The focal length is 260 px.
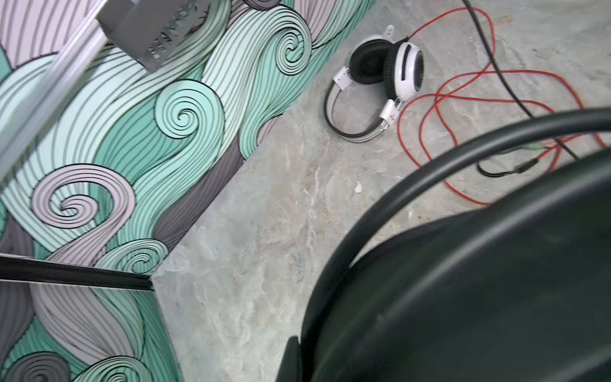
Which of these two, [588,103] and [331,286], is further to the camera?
[588,103]

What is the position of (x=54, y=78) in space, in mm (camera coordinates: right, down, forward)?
(-394, -164, 413)

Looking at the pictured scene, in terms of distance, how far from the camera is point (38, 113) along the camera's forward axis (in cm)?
42.2

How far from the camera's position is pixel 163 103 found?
555 mm

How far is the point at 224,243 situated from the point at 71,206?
0.32m

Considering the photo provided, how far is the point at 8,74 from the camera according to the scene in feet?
1.31

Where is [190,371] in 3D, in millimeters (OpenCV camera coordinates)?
(-259, 380, 569)

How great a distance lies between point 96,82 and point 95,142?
4.40 inches

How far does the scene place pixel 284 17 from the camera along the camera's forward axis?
60.6cm

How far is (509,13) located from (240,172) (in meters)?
0.66

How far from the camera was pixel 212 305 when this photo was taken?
604 millimetres

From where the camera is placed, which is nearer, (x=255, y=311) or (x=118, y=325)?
(x=255, y=311)

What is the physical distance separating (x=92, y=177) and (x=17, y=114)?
0.15 metres

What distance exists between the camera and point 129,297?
2.286 feet

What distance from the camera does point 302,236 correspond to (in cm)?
55.6

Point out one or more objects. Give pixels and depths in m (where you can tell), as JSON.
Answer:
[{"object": "black headband", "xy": [348, 132], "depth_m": 0.593}, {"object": "black cable", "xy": [499, 71]}]

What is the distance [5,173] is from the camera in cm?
44.8

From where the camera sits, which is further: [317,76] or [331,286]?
[317,76]
